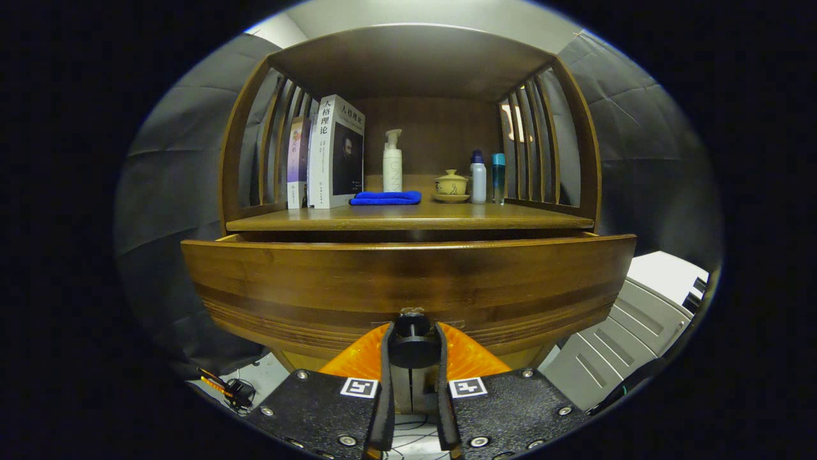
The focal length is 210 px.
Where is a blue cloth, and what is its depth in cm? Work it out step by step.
Location: (367, 199)
Endpoints: (351, 198), (420, 197)
Span in pixels = √((420 − 351)² + (198 − 197)²) = 69 px
Real span ≈ 14.2 cm
Depth = focal length × real span / span in pixels = 210 × 14.2 / 69 = 43.2 cm
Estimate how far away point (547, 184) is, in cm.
34.0
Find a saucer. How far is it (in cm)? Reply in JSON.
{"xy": [452, 199], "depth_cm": 43.7}
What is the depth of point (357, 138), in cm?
42.3
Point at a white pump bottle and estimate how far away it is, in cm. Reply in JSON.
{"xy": [392, 154], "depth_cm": 42.3}
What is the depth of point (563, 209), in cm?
29.3
